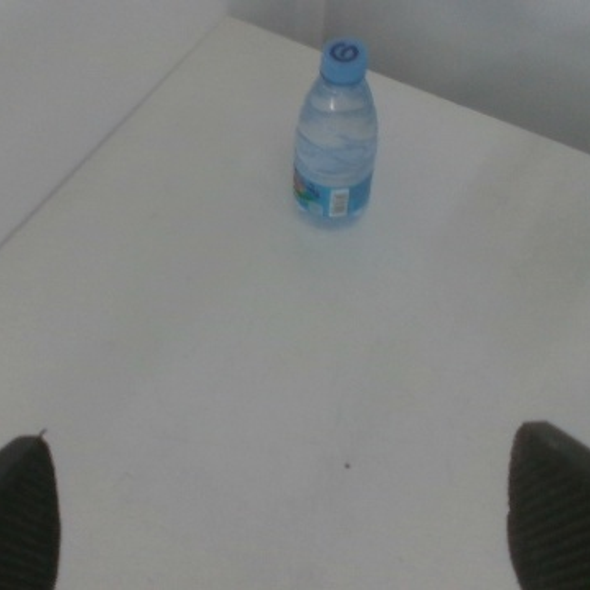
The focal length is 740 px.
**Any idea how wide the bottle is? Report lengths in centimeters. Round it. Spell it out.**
Six centimetres.

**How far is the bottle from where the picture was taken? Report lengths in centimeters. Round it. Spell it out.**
Fifty-three centimetres.

